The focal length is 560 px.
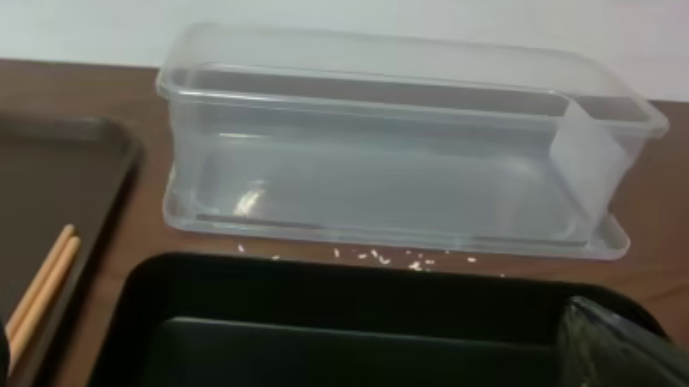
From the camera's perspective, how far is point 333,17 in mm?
580

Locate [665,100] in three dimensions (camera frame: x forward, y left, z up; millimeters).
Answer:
(678, -363, 109)

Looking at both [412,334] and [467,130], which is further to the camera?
[467,130]

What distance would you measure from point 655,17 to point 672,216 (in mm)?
257

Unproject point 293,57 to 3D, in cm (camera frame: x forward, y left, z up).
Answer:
(42.3, 3.9, 10.5)

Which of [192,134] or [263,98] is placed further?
[192,134]

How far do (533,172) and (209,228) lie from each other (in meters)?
0.278

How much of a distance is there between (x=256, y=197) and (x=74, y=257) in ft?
0.442

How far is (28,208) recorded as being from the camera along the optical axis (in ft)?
1.198

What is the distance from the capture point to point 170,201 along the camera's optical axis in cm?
38.3

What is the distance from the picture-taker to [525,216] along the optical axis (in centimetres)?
43.9

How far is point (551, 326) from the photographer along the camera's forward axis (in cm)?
32.9

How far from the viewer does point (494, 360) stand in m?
0.322

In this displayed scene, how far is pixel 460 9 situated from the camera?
588 mm

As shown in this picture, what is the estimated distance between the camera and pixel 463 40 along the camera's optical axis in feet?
1.986

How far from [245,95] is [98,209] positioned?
0.143m

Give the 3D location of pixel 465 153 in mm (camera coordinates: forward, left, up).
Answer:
(472, -97, 34)

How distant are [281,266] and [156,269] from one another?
67 mm

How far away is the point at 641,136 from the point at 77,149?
406mm

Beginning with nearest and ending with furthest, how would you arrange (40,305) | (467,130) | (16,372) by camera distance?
(16,372) < (40,305) < (467,130)

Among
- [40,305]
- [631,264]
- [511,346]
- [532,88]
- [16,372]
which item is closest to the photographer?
[16,372]

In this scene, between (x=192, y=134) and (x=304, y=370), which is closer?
(x=304, y=370)

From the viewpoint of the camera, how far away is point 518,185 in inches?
18.73
